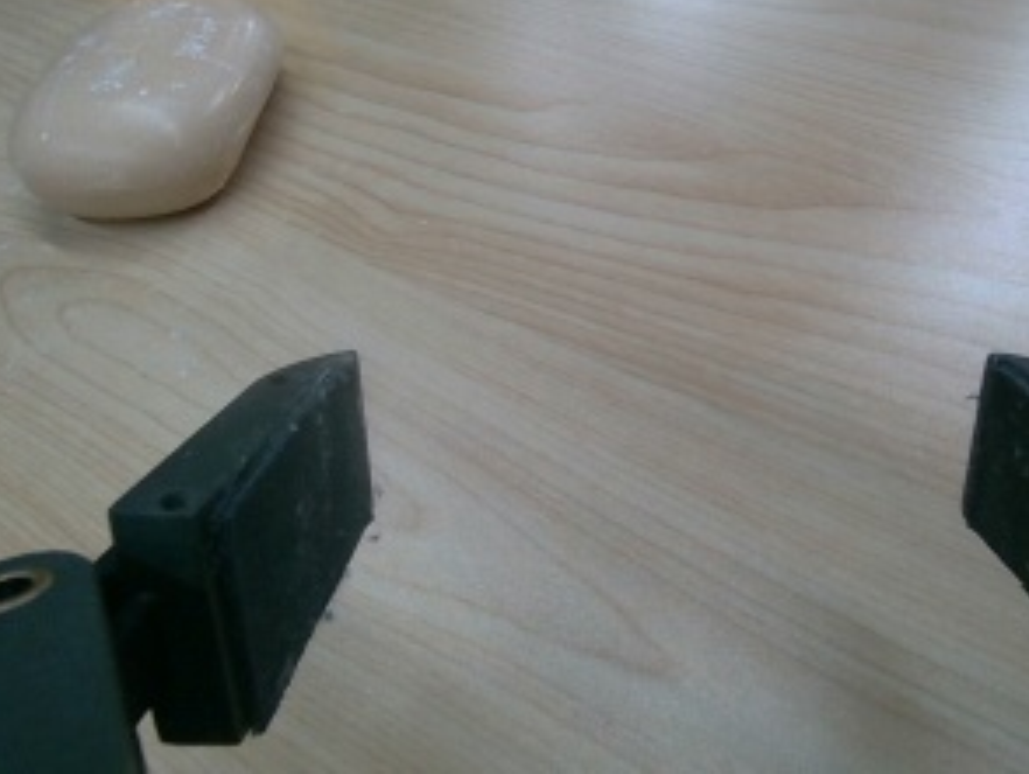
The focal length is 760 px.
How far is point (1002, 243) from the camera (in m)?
0.18
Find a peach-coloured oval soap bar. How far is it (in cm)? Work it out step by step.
Position in the image: (138, 117)
Edges: (61, 61), (239, 150)
Size in pixels = sqrt((239 - 61)**2 + (150 - 61)**2) = 199 px
Physical size ~ 4.9 cm
Depth = focal length * physical size / size in pixels = 760 * 4.9 / 199 = 18.7 cm
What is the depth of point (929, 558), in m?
0.13
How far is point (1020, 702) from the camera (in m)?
0.11
